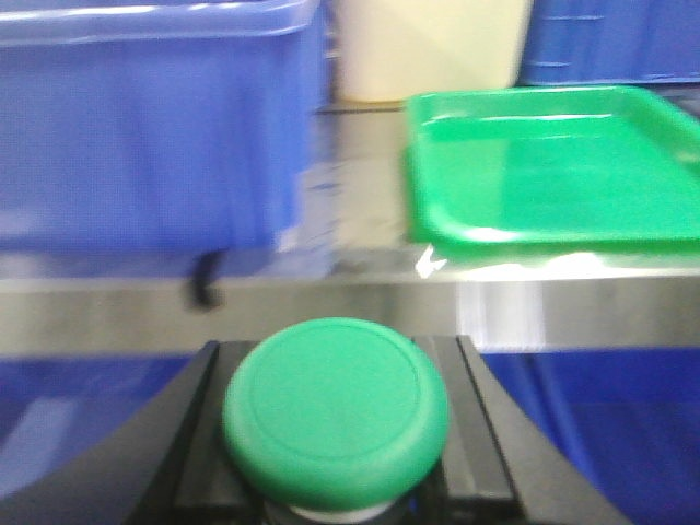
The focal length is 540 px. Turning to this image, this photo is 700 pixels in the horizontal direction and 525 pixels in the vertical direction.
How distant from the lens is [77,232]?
14.07 inches

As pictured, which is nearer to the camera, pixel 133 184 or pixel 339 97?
pixel 133 184

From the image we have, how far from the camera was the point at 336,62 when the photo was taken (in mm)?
701

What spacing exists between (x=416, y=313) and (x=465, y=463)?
0.252m

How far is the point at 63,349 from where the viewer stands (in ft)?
1.122

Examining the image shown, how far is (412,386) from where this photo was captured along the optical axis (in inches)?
3.42

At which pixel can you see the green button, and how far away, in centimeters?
(336, 408), 8.4 centimeters

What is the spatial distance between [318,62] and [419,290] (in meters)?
0.379

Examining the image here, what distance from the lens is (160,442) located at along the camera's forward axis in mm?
79

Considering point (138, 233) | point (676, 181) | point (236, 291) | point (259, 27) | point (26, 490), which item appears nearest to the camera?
point (26, 490)

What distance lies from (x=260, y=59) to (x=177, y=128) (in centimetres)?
6.5

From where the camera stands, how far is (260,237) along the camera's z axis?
361 mm

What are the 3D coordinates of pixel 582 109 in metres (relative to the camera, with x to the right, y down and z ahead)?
(0.274, -0.145, 0.603)

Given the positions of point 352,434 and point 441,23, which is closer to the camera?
point 352,434

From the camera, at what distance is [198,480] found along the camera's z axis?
0.268ft

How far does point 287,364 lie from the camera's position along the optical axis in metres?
0.092

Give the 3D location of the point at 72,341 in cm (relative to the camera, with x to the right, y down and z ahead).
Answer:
(-16.5, 6.4, 34.0)

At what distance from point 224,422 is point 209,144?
26.6cm
